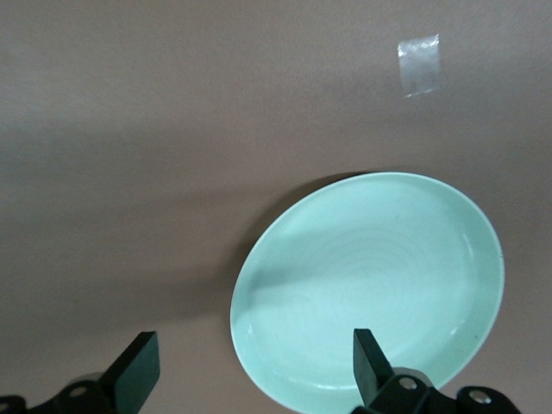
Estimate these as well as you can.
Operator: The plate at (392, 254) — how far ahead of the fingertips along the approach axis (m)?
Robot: Approx. 0.068 metres.
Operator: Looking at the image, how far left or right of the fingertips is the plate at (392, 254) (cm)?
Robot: 8.8 centimetres right.
